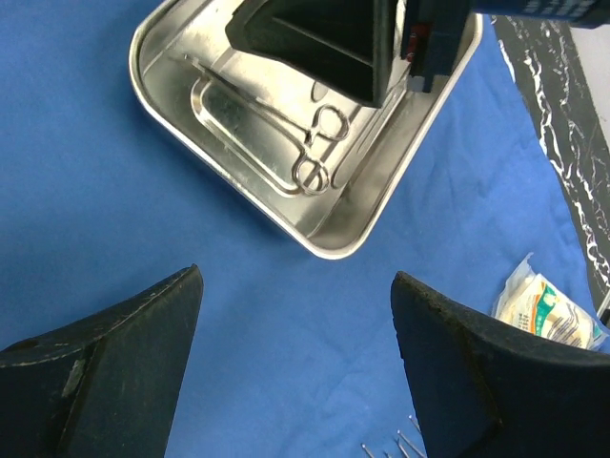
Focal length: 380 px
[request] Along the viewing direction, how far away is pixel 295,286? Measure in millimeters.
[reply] 250 mm
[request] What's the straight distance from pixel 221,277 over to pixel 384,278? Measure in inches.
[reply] 5.1 in
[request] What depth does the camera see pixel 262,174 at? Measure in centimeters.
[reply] 23.8 cm
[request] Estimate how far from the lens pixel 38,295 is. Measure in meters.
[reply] 0.179 m
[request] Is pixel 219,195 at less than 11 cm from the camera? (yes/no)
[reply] no
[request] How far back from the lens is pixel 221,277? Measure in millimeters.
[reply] 225 mm
